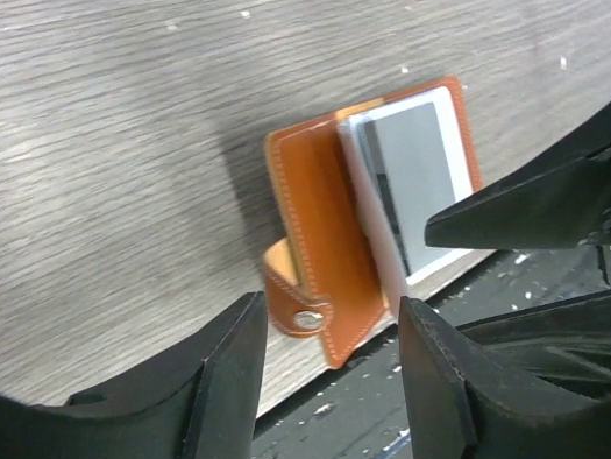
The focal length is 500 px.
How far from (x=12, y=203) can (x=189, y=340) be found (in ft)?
0.376

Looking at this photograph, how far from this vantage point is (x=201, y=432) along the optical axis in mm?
77

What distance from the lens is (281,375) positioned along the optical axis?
0.798 ft

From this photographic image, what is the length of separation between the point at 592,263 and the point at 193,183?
1.086 feet

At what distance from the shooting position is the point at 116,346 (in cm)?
20.3

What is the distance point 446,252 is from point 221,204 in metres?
0.133

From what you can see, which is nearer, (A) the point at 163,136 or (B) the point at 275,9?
(A) the point at 163,136

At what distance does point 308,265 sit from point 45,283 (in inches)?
3.91

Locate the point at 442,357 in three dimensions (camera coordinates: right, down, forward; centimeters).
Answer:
(2.5, 2.4, 9.1)

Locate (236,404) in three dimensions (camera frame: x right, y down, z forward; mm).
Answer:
(-14, 36, 103)

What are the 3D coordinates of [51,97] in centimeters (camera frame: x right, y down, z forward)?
(-9.0, -4.7, 18.6)

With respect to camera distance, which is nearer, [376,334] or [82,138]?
[82,138]

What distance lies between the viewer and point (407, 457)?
29.1cm

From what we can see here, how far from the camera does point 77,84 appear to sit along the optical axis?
7.49 inches

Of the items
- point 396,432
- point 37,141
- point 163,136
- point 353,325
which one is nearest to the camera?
point 37,141

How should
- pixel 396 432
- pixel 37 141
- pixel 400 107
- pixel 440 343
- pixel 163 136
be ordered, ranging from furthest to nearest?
pixel 396 432 > pixel 400 107 > pixel 163 136 > pixel 37 141 > pixel 440 343

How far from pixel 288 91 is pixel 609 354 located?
0.557 ft

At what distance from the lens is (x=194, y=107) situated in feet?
0.701

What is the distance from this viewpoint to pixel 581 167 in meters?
0.156

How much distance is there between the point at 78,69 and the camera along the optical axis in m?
0.190

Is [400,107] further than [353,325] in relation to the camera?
Yes

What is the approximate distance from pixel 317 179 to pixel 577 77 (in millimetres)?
257

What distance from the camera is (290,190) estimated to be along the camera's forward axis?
0.702ft
